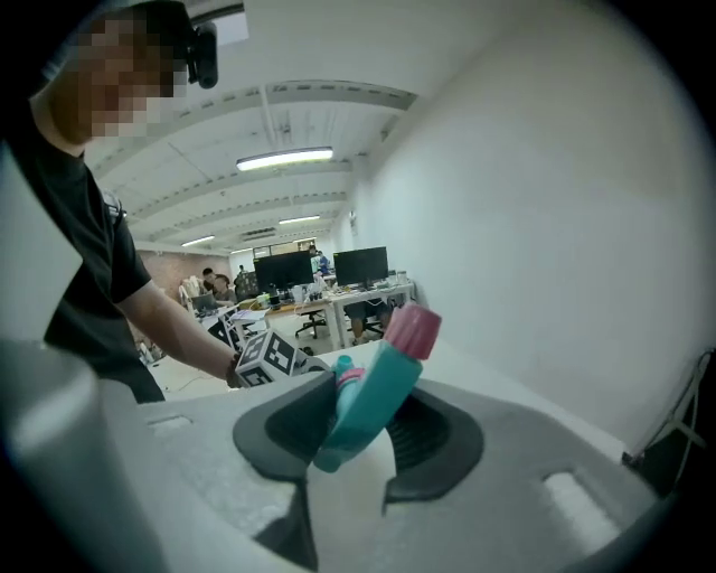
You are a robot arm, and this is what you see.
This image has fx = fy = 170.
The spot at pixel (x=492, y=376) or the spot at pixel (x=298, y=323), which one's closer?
the spot at pixel (x=492, y=376)
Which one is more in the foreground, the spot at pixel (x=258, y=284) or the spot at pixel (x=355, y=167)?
the spot at pixel (x=258, y=284)
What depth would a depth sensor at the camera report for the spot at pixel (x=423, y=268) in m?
about 1.8 metres
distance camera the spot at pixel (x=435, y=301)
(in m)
about 1.7 metres
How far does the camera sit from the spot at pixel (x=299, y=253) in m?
about 1.8 metres
